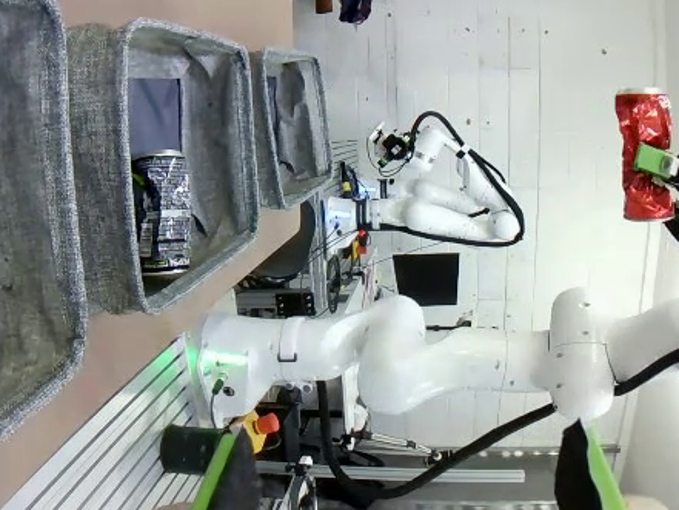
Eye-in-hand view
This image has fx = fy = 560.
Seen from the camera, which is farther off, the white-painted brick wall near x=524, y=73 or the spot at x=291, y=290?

the white-painted brick wall near x=524, y=73

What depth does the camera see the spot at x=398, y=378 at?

0.84m

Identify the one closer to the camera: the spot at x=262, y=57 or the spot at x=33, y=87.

the spot at x=33, y=87

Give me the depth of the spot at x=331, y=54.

3.61m

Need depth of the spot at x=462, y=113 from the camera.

3.50m

